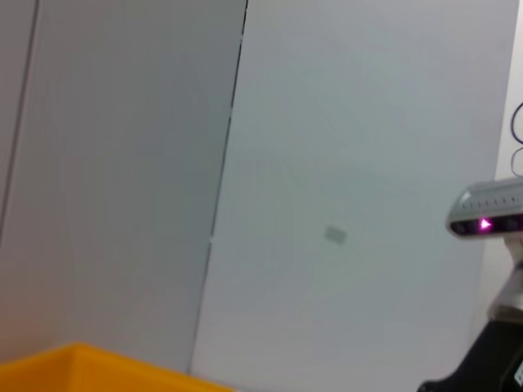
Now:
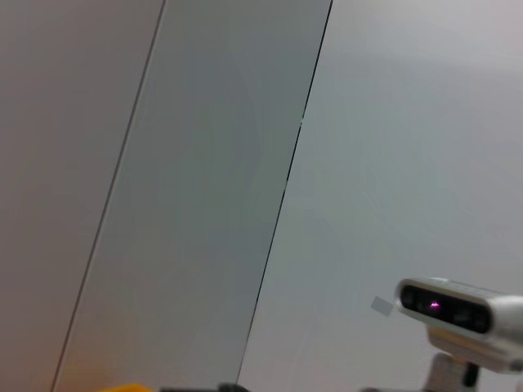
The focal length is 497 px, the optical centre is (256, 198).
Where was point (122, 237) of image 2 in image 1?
[40, 195]
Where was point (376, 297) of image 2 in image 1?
[327, 228]
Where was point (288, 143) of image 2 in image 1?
[226, 76]
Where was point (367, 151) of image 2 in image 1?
[309, 77]
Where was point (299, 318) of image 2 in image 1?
[255, 256]
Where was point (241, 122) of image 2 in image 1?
[167, 57]
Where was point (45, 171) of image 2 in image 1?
out of view
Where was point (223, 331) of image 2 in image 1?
[177, 278]
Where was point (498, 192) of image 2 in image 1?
[444, 107]
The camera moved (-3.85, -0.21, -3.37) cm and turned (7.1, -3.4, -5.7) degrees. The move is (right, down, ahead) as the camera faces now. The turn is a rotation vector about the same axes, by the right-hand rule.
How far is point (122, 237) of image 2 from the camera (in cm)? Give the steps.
Match in image 1: (40, 195)
Lens distortion: small
With the camera's turn undone = (40, 195) rotated by (-7.1, 3.4, 5.7) degrees = (72, 236)
Parallax in x = 72 − 122 = -50 px
Pixels from centre = 72 − 256 = -184 px
Depth = (focal length × move right − pixels from centre × move ahead) ÷ parallax = (497 × (-3.85) − (-184) × (-3.37)) ÷ (-50) = (-1913.45 − 620.08) ÷ (-50) = -2533.53 ÷ (-50) = 50.7 cm
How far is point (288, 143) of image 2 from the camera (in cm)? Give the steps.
Match in image 1: (226, 76)
Lens distortion: small
With the camera's turn undone = (226, 76) rotated by (-7.1, 3.4, 5.7) degrees = (265, 139)
Parallax in x = 265 − 288 = -23 px
Pixels from centre = 265 − 256 = 9 px
Depth = (focal length × move right − pixels from centre × move ahead) ÷ parallax = (497 × (-3.85) − 9 × (-3.37)) ÷ (-23) = (-1913.45 − (-30.33)) ÷ (-23) = -1883.12 ÷ (-23) = 81.9 cm
